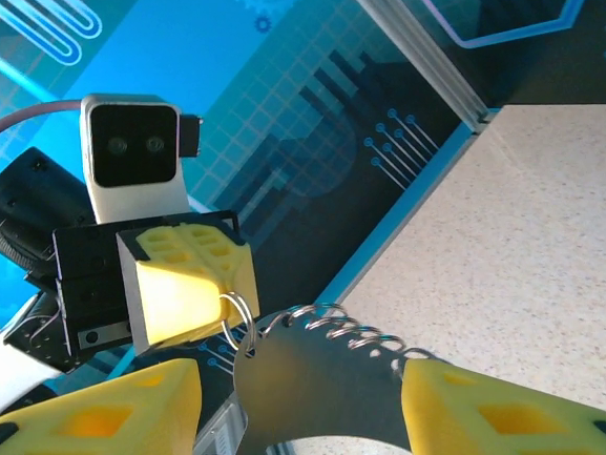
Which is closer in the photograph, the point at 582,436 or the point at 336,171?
the point at 582,436

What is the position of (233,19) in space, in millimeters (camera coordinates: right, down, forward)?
(-119, -358, 700)

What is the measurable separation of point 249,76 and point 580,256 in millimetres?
577

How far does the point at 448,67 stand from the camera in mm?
799

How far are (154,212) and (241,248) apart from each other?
67 mm

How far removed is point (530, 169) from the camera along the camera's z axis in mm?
634

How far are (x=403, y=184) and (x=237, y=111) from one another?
1.239 feet

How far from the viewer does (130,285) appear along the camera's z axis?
17.3 centimetres

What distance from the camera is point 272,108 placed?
0.759m

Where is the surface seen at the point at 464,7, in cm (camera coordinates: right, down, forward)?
(25.2, -34.3, 63.9)

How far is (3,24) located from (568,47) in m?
0.822

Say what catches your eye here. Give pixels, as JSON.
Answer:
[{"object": "dark keyring plate", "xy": [325, 374]}]

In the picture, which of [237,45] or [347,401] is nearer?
[347,401]

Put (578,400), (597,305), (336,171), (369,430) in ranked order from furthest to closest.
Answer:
(336,171)
(597,305)
(578,400)
(369,430)

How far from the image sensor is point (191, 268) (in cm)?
16.2

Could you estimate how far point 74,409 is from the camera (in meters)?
0.069

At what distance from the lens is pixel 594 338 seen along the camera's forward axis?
0.426 m

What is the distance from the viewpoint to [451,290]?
2.001ft
